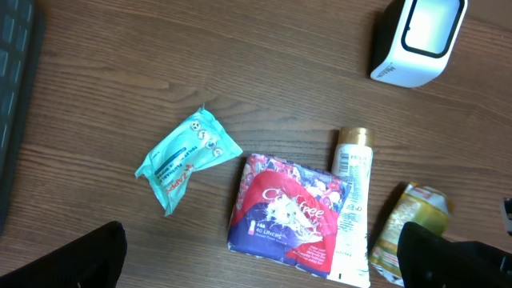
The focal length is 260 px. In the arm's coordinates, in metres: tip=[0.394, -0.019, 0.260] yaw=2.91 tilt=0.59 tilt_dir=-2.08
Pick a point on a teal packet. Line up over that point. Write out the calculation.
Teal packet: at (198, 146)
Going straight down, the gripper lands at: (220, 190)
Error right in the image ≈ -0.031 m
Error up in the image ≈ 0.056 m
Image right, in the arm's axes = (cos(yaw), sin(yaw)) = (cos(2.91), sin(2.91)) = (-0.973, 0.230)
Image up, in the arm's axes = (-sin(yaw), cos(yaw)) = (-0.230, -0.973)
Move = error right * image right + error up * image up = -0.031 * (-0.973, 0.230) + 0.056 * (-0.230, -0.973) = (0.017, -0.062) m
Goal = tip + move = (0.394, -0.019) + (0.017, -0.062) = (0.411, -0.081) m
Distance to move = sqrt(0.017^2 + (-0.062)^2) = 0.064 m
Lined up before moving (within 0.02 m)? 0.064 >= 0.02, so no
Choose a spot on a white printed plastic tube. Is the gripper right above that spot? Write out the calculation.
White printed plastic tube: at (354, 153)
Going straight down, the gripper lands at: (220, 190)
Error right in the image ≈ 0.170 m
Error up in the image ≈ 0.050 m
Image right, in the arm's axes = (cos(yaw), sin(yaw)) = (cos(2.91), sin(2.91)) = (-0.973, 0.230)
Image up, in the arm's axes = (-sin(yaw), cos(yaw)) = (-0.230, -0.973)
Move = error right * image right + error up * image up = 0.170 * (-0.973, 0.230) + 0.050 * (-0.230, -0.973) = (-0.177, -0.010) m
Goal = tip + move = (0.394, -0.019) + (-0.177, -0.010) = (0.217, -0.029) m
Distance to move = sqrt((-0.177)^2 + (-0.010)^2) = 0.177 m
Lined up (within 0.02 m)? 0.177 >= 0.02, so no
